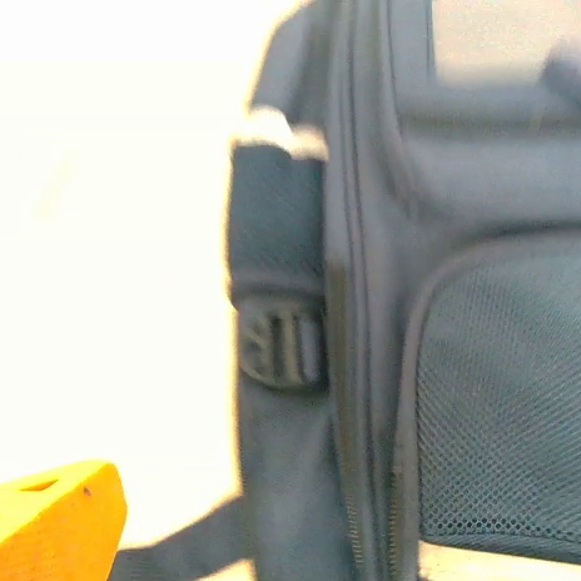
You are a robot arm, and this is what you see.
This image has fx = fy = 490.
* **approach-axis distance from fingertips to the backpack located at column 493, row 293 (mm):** 71
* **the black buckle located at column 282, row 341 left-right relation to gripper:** left
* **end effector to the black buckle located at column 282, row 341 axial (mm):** 87
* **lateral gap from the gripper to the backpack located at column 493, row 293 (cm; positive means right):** +4.0
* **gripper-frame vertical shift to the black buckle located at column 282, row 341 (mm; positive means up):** -21
